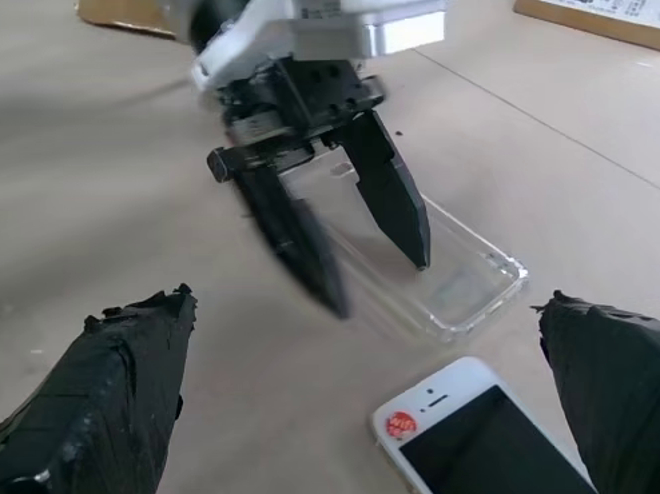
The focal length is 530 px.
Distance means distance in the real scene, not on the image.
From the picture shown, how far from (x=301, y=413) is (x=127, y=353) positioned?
0.13 meters

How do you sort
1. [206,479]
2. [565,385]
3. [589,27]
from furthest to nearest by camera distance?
1. [589,27]
2. [206,479]
3. [565,385]

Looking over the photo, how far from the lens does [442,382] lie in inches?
7.90

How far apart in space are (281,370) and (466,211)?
0.432 feet

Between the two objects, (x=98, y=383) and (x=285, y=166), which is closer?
(x=98, y=383)

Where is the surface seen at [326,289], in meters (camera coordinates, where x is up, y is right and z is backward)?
(-0.017, -0.001, -0.212)

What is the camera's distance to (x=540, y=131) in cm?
33.9

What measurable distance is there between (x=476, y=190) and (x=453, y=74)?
0.429 feet

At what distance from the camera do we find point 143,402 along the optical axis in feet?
0.24

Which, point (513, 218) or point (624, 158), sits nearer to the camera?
point (513, 218)

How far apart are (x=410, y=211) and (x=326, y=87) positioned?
0.07m

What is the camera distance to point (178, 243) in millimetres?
237

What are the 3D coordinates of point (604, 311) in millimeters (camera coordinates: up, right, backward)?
(-10, 44, -85)

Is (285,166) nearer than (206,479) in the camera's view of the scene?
No

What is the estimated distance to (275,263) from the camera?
0.769ft

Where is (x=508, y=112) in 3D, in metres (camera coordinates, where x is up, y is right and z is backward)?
(0.087, 0.116, -0.351)

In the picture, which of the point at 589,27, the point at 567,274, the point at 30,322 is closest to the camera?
the point at 30,322

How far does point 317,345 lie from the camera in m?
0.21

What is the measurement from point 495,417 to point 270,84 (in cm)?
15.1

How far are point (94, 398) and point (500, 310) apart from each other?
199 mm

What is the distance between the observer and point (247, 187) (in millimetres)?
206

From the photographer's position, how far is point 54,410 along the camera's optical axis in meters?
0.06

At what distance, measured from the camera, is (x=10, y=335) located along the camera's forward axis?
19.9 centimetres
